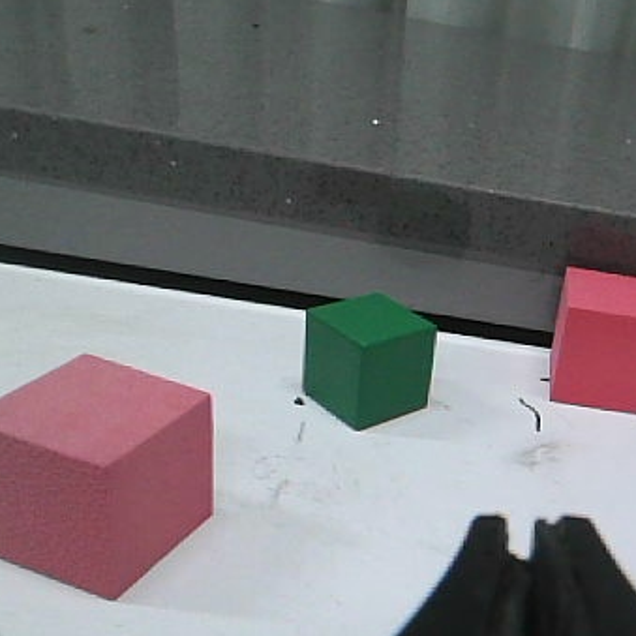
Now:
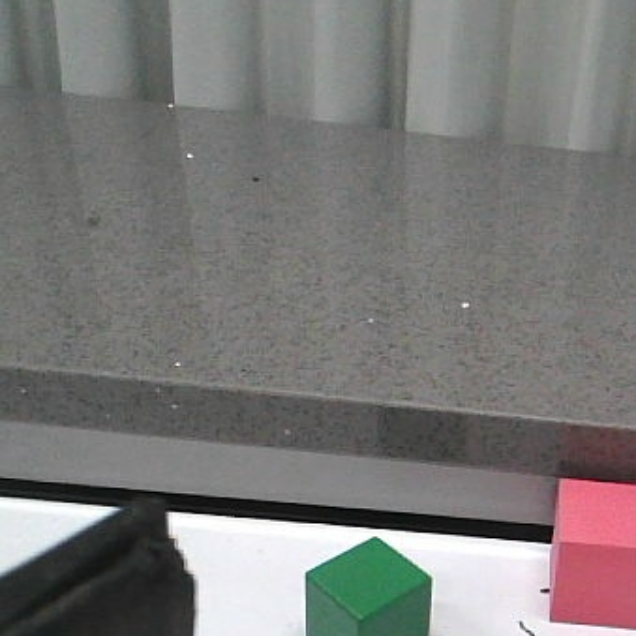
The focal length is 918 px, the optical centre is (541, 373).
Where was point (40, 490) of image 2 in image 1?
[22, 257]
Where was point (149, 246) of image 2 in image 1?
[146, 51]
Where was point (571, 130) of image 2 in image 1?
[572, 36]
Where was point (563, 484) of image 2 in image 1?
[570, 272]
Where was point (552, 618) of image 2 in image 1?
[553, 398]
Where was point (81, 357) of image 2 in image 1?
[77, 108]
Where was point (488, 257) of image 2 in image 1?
[494, 100]
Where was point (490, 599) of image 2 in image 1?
[490, 379]
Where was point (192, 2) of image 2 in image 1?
out of view
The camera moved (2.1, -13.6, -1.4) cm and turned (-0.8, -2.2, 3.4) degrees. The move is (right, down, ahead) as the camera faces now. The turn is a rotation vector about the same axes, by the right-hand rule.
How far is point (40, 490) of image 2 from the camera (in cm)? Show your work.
Match in image 1: (22, 257)
Lens distortion: small
With the camera's turn undone = (22, 257) rotated by (0.8, 2.2, -3.4) degrees = (61, 276)
Disparity in y = 276 − 490 = -214 px
Pixels from centre = 276 − 373 = -97 px
Depth = (focal length × move down − pixels from centre × move ahead) ÷ disparity = (918 × (-13.6) − (-97) × (-1.4)) ÷ (-214) = (-12484.8 − 135.8) ÷ (-214) = -12620.6 ÷ (-214) = 59.0 cm
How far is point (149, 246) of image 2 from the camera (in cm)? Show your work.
Match in image 1: (146, 51)
Lens distortion: small
With the camera's turn undone = (146, 51) rotated by (0.8, 2.2, -3.4) degrees = (167, 65)
Disparity in y = 65 − 246 = -181 px
Pixels from centre = 65 − 373 = -308 px
Depth = (focal length × move down − pixels from centre × move ahead) ÷ disparity = (918 × (-13.6) − (-308) × (-1.4)) ÷ (-181) = (-12484.8 − 431.2) ÷ (-181) = -12916 ÷ (-181) = 71.4 cm
